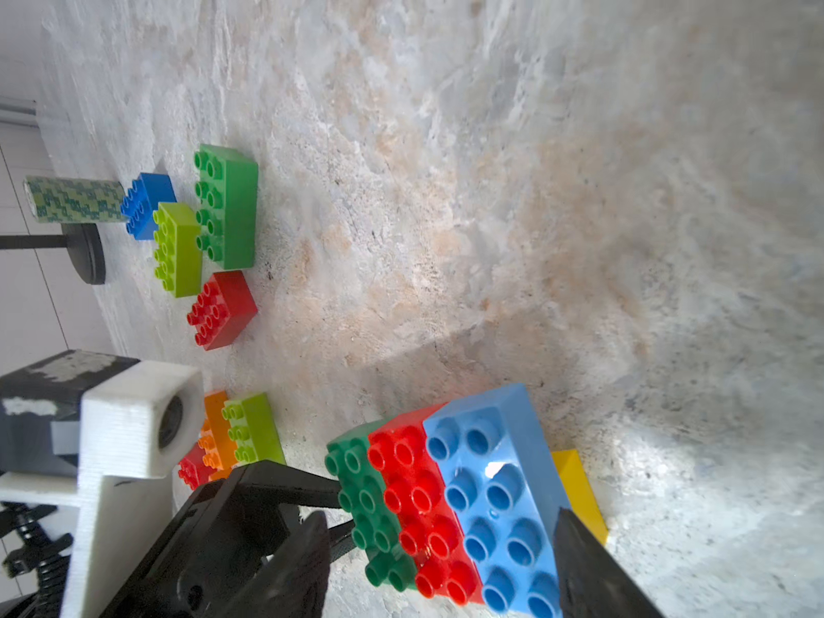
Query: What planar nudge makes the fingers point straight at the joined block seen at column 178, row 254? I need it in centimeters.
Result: left 20.8 cm, up 1.2 cm
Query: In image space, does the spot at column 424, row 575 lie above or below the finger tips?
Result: below
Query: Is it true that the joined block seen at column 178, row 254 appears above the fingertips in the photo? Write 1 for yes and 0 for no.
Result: 1
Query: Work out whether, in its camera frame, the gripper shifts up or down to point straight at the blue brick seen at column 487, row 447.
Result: up
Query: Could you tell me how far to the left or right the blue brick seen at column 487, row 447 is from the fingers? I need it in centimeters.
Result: right 1.4 cm
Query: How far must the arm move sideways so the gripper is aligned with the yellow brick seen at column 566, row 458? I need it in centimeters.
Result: right 4.5 cm
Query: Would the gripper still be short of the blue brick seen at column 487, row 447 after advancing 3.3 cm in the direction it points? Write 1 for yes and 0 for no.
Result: 0
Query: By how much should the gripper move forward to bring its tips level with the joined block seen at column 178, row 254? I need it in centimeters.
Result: about 20.6 cm
